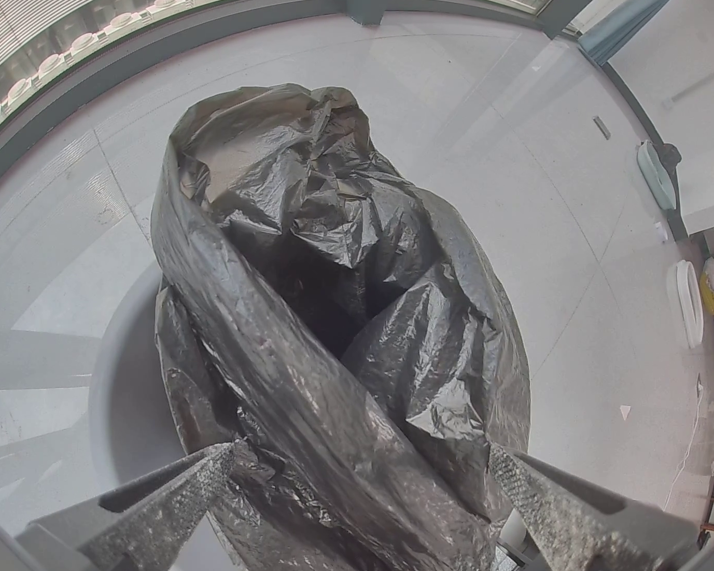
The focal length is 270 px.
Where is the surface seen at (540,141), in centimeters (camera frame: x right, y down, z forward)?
(50.8, -41.7, 62.9)

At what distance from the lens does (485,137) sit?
1.808ft

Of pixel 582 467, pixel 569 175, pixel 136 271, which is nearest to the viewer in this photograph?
pixel 136 271

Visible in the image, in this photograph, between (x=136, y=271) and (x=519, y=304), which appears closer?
(x=136, y=271)

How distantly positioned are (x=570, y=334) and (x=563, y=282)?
4.57 inches

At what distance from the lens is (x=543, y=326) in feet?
1.559

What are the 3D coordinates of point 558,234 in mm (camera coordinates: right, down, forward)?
(476, -134, 553)

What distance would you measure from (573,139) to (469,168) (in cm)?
60.6

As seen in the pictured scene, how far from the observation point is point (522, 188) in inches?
21.53

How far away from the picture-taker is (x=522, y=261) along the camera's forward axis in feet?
1.621

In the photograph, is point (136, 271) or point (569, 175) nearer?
point (136, 271)

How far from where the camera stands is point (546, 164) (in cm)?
60.8

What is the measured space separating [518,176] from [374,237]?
60.5 centimetres

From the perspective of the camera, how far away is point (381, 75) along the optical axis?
50.9 cm

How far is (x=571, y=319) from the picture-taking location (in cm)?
50.8

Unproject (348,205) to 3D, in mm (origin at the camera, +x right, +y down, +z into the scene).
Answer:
(-4, -40, 131)

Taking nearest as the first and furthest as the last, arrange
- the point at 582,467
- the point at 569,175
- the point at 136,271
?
the point at 136,271
the point at 582,467
the point at 569,175

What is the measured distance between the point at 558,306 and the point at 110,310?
0.798 m

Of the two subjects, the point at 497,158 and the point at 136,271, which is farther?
the point at 497,158

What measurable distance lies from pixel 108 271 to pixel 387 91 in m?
0.590

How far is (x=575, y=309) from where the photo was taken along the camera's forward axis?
51.9 centimetres

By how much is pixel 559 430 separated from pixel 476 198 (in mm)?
512

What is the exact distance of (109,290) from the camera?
286 mm
